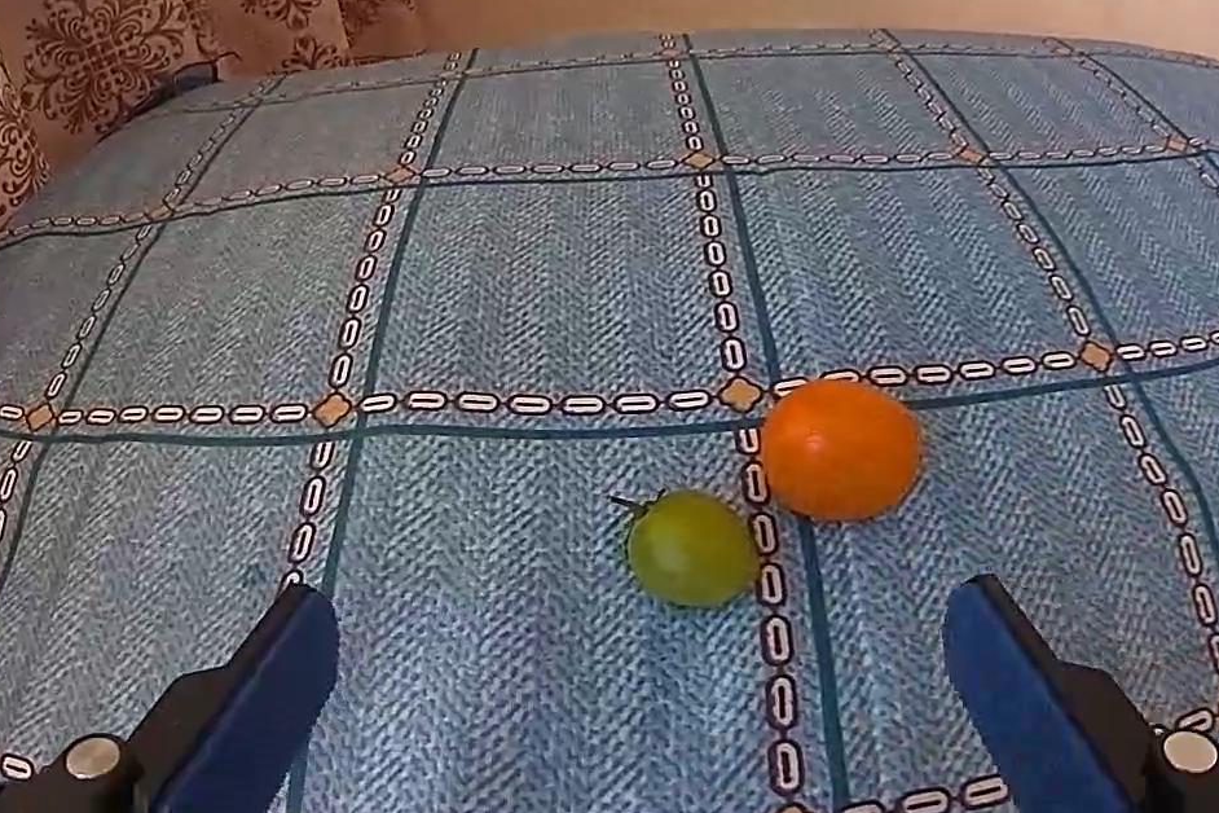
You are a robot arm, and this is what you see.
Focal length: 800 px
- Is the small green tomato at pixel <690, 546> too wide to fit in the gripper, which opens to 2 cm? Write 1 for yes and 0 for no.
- 1
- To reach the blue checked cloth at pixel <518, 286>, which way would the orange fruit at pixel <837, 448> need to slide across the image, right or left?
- left
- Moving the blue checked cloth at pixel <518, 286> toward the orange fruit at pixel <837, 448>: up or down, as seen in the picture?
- down
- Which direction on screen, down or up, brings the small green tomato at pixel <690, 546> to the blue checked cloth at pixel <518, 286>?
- up
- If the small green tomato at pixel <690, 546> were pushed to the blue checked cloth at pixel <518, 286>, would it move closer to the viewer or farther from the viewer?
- farther
